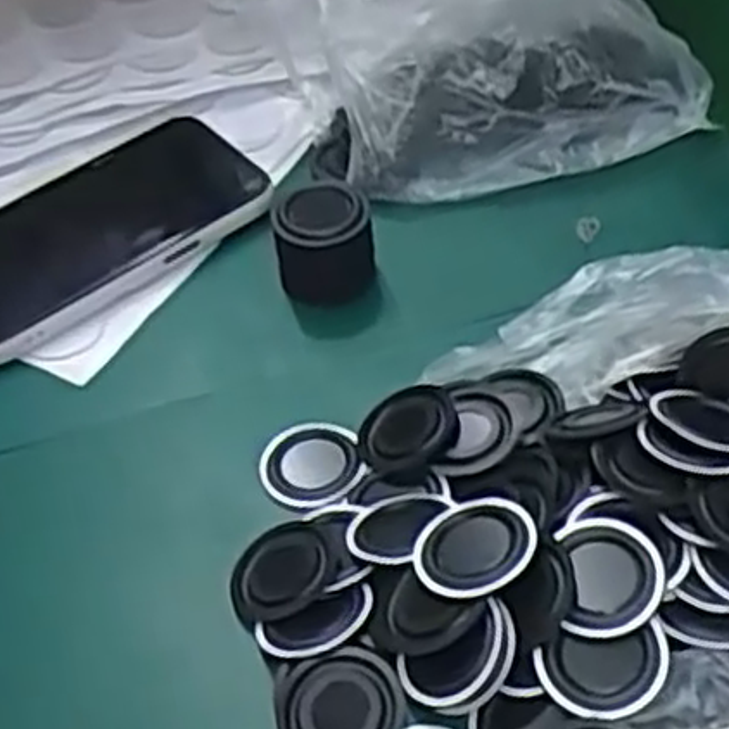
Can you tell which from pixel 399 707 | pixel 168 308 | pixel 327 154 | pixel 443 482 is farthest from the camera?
pixel 327 154

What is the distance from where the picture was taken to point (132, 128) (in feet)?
1.90

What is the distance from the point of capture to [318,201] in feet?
1.64

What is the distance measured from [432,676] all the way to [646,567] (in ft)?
0.24

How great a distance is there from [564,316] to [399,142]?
134mm

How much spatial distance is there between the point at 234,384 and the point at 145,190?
0.12 m

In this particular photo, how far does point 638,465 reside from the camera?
38.5 cm

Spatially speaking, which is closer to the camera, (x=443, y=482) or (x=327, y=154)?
(x=443, y=482)

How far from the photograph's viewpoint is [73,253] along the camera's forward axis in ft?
1.70

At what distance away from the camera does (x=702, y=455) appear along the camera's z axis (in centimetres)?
37.6

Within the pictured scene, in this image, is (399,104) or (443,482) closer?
(443,482)

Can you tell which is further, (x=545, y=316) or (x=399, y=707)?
(x=545, y=316)

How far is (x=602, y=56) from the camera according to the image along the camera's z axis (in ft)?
1.73

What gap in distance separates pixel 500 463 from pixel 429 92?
0.19 m

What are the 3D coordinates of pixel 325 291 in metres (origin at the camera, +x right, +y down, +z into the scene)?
(-0.016, -0.031, 0.511)

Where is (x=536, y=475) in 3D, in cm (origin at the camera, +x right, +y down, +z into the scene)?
(5.8, 3.8, 39.7)

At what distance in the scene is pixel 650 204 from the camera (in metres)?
0.53

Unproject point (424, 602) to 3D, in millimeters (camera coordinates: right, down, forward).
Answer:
(19, 74, 368)

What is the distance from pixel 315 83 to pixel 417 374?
0.20m

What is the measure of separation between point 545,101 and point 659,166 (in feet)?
0.19

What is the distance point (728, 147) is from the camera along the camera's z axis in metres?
0.53

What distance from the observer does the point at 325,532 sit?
40.8 cm

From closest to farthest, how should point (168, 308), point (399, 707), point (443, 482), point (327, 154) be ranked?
1. point (399, 707)
2. point (443, 482)
3. point (168, 308)
4. point (327, 154)
